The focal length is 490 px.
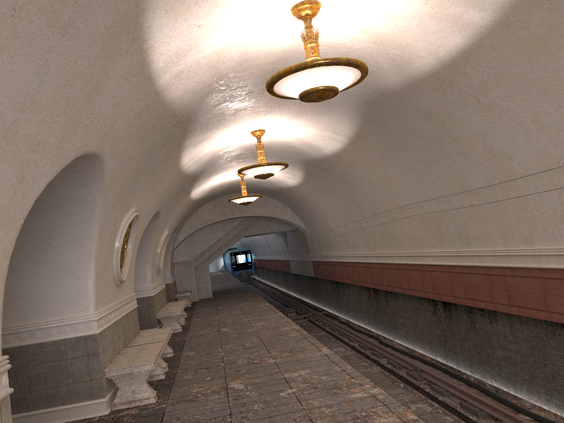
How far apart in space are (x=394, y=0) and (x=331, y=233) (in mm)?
11553

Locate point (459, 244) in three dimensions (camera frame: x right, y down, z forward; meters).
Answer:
(2.95, 0.55, 8.14)

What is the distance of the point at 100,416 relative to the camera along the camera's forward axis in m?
5.88

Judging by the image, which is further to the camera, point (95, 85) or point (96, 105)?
point (96, 105)

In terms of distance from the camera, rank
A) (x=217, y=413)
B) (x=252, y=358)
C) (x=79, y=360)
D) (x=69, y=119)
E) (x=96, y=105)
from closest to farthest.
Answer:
(x=69, y=119)
(x=96, y=105)
(x=217, y=413)
(x=79, y=360)
(x=252, y=358)

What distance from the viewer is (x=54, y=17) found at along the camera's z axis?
275cm

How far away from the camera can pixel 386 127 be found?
26.1 feet

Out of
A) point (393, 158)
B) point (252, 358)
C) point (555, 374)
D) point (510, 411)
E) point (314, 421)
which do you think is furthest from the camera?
point (393, 158)

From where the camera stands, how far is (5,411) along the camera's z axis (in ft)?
10.6

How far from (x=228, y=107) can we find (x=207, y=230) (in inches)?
497

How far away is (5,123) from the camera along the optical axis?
2858 millimetres

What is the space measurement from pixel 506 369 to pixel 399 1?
18.7ft

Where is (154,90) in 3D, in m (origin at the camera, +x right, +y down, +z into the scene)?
(-1.30, -1.24, 5.00)

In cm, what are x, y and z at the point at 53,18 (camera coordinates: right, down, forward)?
(-129, -108, 274)

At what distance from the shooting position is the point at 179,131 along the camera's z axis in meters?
7.07

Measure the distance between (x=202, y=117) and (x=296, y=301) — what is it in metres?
17.7

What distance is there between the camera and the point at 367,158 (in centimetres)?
963

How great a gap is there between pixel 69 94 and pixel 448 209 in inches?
251

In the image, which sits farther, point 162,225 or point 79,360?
point 162,225

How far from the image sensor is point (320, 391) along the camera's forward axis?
5595mm

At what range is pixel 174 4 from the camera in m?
3.77

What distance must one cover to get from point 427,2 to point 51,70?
344cm

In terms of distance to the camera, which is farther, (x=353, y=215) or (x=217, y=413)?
(x=353, y=215)
